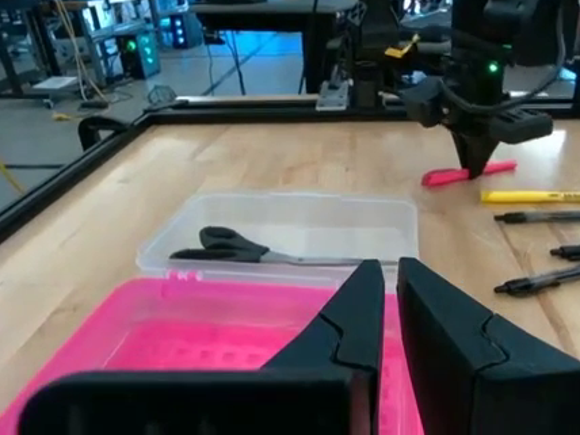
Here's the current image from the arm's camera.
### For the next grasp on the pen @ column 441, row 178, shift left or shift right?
right

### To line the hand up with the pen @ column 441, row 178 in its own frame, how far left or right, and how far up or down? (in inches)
3.9 in to the right, 3.9 in down

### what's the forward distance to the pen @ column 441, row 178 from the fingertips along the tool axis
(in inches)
15.5 in

